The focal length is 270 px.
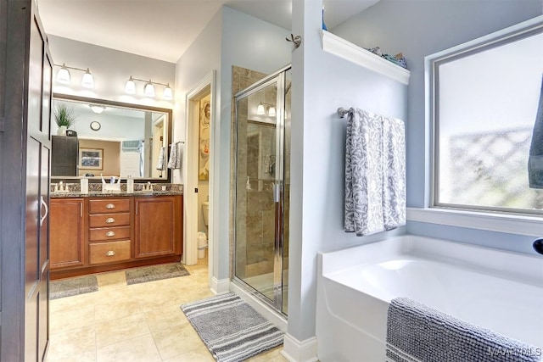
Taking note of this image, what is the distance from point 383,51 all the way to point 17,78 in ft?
8.30

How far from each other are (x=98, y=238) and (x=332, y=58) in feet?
9.75

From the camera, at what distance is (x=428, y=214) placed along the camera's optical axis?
6.77 feet

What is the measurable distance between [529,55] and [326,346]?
2.18 m

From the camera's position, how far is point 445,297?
1.70 m

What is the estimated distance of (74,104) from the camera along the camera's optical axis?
3270 millimetres

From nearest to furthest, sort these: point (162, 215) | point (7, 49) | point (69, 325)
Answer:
1. point (7, 49)
2. point (69, 325)
3. point (162, 215)

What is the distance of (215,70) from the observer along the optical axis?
2658mm

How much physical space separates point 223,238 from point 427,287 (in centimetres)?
172

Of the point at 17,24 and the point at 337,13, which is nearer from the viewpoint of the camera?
the point at 17,24

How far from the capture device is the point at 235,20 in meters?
2.63

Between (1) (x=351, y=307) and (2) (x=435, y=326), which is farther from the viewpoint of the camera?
(1) (x=351, y=307)

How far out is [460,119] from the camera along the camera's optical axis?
2.01m

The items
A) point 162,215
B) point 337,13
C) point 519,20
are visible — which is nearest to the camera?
point 519,20

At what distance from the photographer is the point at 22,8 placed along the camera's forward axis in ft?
3.16

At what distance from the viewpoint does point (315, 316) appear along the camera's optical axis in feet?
5.33

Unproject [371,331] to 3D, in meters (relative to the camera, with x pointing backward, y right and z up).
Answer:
(-1.30, 0.49, -0.74)

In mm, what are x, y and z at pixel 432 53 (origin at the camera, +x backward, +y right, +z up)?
(-2059, 1237, 979)

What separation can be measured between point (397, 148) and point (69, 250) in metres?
3.30

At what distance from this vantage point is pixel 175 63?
385 cm

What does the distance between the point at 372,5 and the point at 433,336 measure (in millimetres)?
2690

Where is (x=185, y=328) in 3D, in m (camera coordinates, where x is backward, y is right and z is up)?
(-1.93, -0.62, -1.06)

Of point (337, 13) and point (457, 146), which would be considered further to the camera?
point (337, 13)
